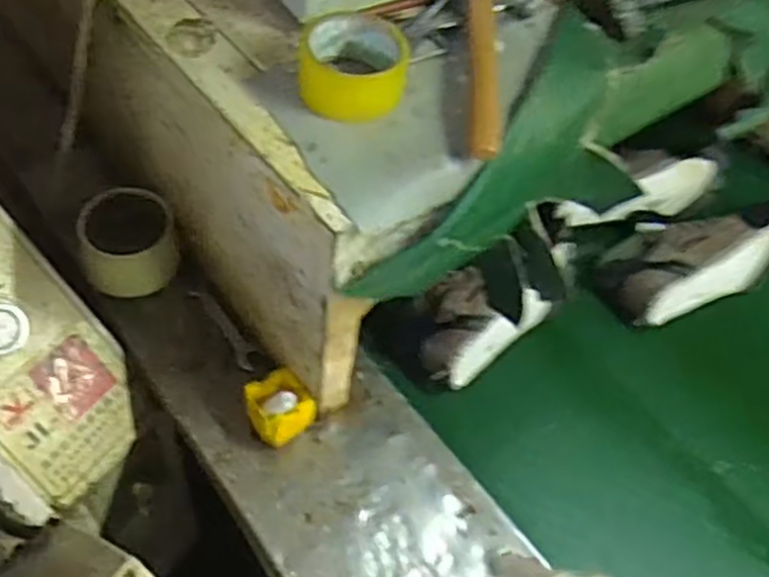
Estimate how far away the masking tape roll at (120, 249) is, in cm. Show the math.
Edges: (127, 186), (127, 298)
True size ≈ 13.7 cm
Apparent size = 298 − 186 = 112 px
Focal length ≈ 740 px
Distance from the camera = focal length × true size / apparent size = 740 × 13.7 / 112 = 90.5 cm
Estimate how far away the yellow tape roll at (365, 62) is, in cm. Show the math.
Edges: (296, 60), (410, 60)
True size ≈ 10.3 cm
Apparent size = 410 − 296 = 114 px
Distance from the camera = focal length × true size / apparent size = 740 × 10.3 / 114 = 66.9 cm
